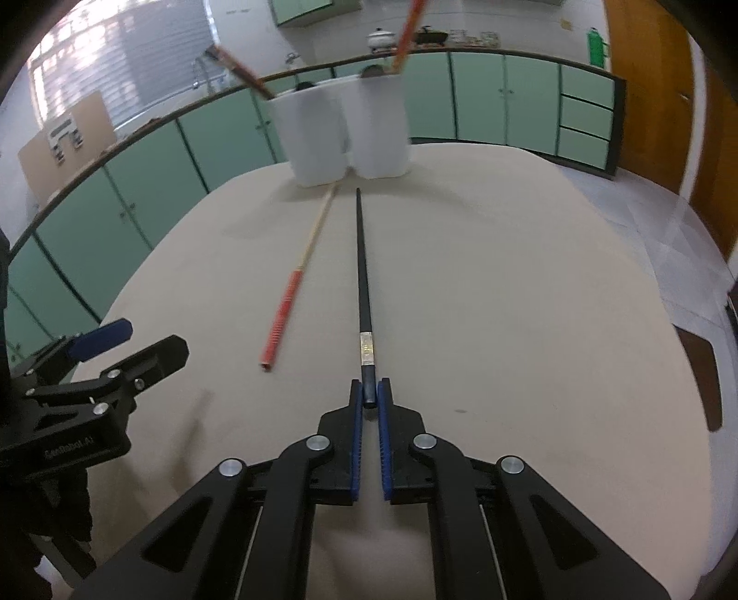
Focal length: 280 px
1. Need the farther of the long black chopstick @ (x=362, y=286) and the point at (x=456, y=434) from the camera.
The long black chopstick @ (x=362, y=286)
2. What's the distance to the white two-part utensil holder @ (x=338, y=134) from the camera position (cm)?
26.6 centimeters
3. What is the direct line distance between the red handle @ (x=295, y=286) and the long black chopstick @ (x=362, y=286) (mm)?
55 millimeters
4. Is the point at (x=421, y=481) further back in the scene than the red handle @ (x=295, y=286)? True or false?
False
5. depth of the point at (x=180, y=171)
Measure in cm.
104.2 centimeters
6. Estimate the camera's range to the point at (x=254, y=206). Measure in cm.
32.2 centimeters
